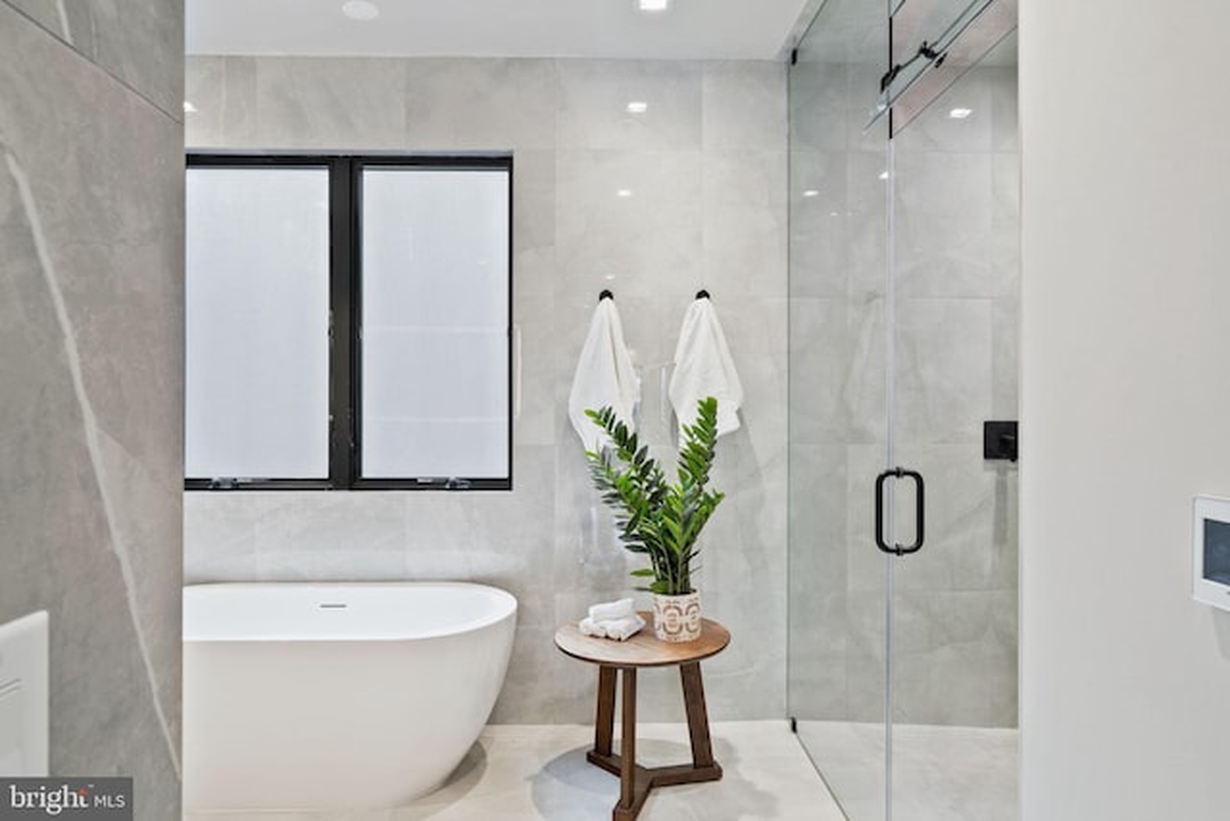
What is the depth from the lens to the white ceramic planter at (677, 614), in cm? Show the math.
Edges: (677, 595), (677, 643)
Actual size across the line of sight: about 15.8 cm
Size in the image = 643 - 595 = 48 px
Focal length: about 750 px
Depth = focal length * actual size / size in the image = 750 * 15.8 / 48 = 246.9 cm
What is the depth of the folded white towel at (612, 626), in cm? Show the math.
Edges: (578, 629), (646, 626)
Actual size across the line of sight: about 22.5 cm
Size in the image = sqrt((646 - 578)^2 + (629 - 626)^2) = 68 px
Depth = focal length * actual size / size in the image = 750 * 22.5 / 68 = 248.2 cm
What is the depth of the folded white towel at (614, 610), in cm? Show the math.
Edges: (587, 615), (634, 604)
Actual size across the line of sight: about 16.2 cm
Size in the image = sqrt((634 - 587)^2 + (615 - 604)^2) = 48 px
Depth = focal length * actual size / size in the image = 750 * 16.2 / 48 = 253.1 cm
